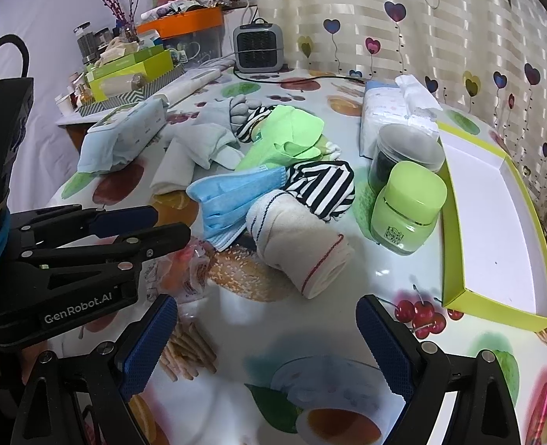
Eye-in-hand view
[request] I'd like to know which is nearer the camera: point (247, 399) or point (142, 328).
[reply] Point (142, 328)
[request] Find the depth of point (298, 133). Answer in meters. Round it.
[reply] 0.23 m
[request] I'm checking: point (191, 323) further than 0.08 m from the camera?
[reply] Yes
